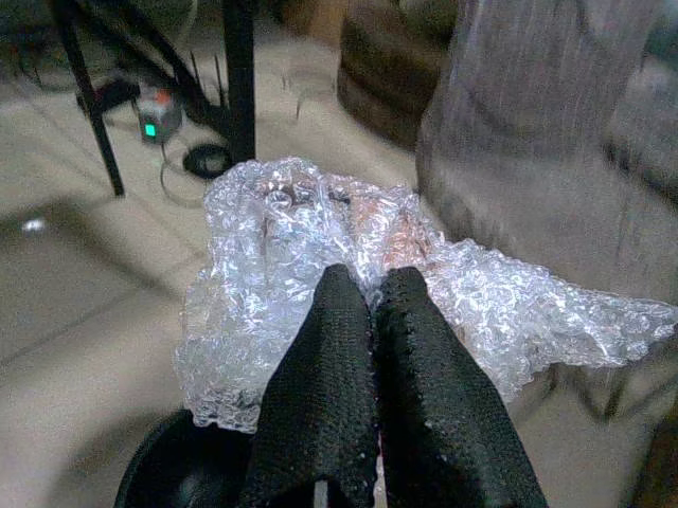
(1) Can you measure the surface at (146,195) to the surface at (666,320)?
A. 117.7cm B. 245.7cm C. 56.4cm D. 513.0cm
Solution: A. 117.7cm
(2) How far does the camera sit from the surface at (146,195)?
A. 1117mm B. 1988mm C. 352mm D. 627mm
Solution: A. 1117mm
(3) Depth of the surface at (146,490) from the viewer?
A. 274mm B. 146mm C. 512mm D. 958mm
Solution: C. 512mm
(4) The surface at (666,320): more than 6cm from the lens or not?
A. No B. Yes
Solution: B. Yes
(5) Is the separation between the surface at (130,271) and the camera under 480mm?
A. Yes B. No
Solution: B. No
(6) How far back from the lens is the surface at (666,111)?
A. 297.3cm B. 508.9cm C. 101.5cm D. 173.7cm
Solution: C. 101.5cm
